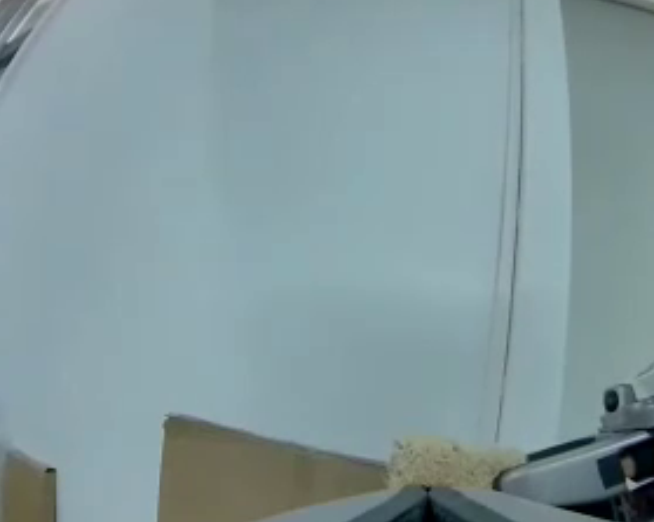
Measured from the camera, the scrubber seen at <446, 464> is 18.5 cm away.
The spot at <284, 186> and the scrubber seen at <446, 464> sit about 65.3 cm from each other.
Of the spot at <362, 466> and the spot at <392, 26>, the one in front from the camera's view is the spot at <362, 466>.
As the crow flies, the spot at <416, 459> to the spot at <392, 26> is 99.6 cm.
